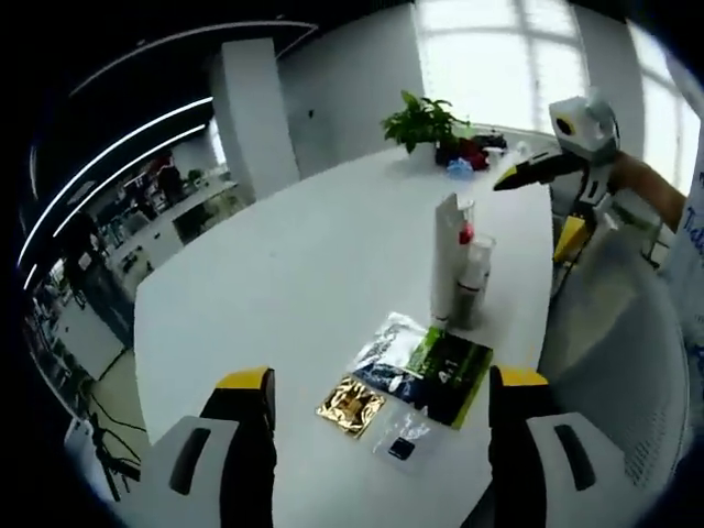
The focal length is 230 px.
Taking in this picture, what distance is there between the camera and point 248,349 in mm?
322

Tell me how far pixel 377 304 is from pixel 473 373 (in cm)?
18.2

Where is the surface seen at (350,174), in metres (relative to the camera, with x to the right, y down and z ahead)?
(-0.117, -0.473, 1.071)

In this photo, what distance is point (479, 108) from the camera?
5.252ft

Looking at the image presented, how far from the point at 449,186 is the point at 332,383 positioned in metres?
0.737

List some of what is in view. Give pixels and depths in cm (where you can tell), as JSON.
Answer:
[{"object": "dark green packet", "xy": [449, 369], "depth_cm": 25.8}, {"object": "silvery pouch", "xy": [385, 344], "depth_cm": 30.5}, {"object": "white desk", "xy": [275, 286], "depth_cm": 44.3}, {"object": "small clear sachet", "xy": [402, 438]}, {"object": "gold foil sachet", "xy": [352, 405], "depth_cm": 24.2}, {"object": "tall white tube", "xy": [446, 259], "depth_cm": 23.1}]

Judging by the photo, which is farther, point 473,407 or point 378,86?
point 378,86

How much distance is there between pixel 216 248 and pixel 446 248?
0.749m

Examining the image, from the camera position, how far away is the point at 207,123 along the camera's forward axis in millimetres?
3164

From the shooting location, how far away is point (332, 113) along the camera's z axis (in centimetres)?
232.8

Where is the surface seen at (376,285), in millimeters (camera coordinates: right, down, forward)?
(4, 25, 404)

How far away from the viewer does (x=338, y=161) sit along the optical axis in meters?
2.740

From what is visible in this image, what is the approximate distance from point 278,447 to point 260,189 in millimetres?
2688

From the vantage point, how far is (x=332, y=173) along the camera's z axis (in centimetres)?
115.3

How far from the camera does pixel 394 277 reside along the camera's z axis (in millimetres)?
414

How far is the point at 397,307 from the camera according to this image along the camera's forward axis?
0.356 meters

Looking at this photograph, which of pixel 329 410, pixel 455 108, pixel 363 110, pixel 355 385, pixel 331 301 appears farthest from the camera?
pixel 363 110

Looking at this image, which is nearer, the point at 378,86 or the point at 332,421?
the point at 332,421
